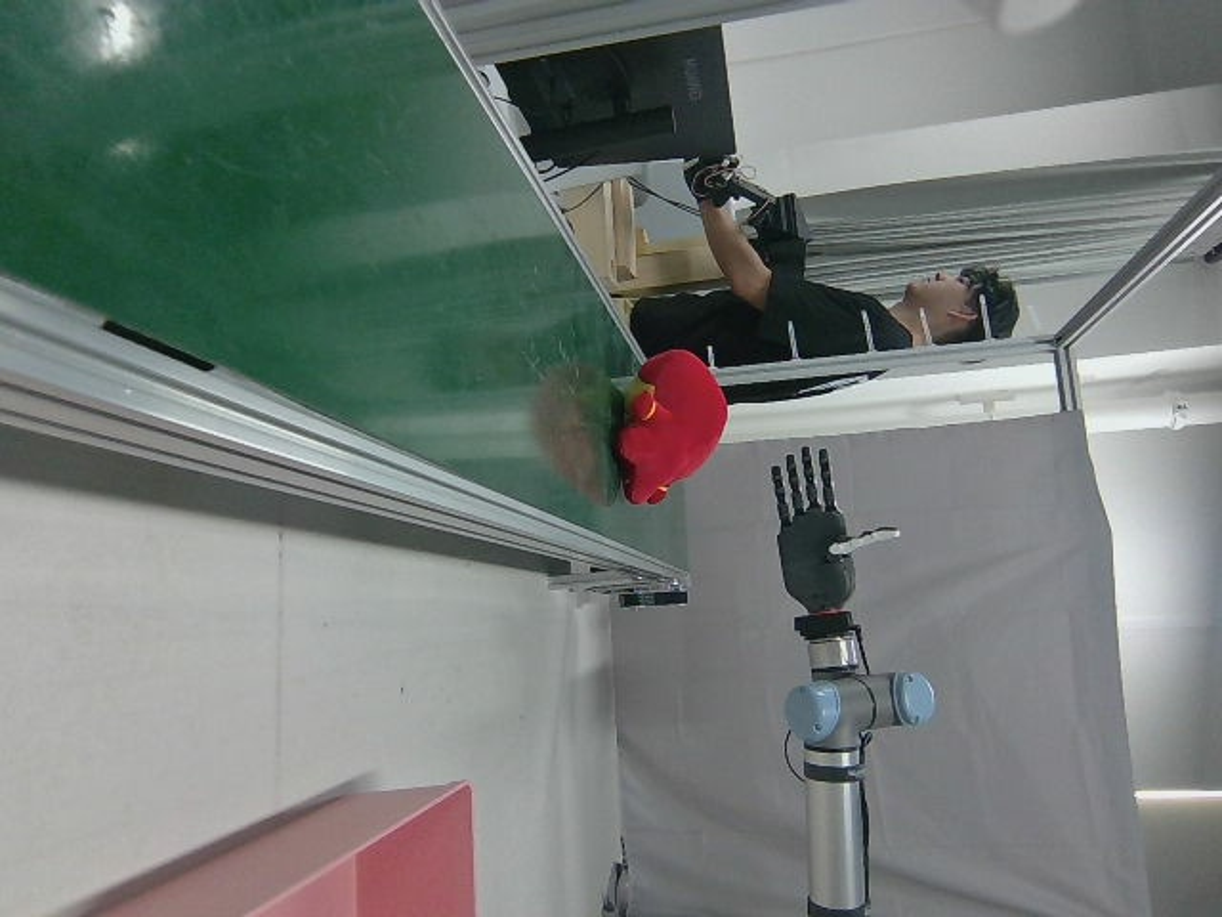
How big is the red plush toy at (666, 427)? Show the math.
Physical span ~ 16.7 cm
Endpoints: (626, 494), (704, 364)
Span in pixels = sqrt((704 - 626)**2 + (494 - 364)**2) = 152 px
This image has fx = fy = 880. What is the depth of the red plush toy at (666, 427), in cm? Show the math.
Distance = focal length * physical span / span in pixels = 880 * 16.7 / 152 = 96.7 cm
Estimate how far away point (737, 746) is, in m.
1.698
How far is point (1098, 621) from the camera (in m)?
1.592
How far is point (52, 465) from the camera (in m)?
0.455
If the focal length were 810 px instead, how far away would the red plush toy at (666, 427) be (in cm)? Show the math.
Distance = focal length * physical span / span in pixels = 810 * 16.7 / 152 = 89.0 cm
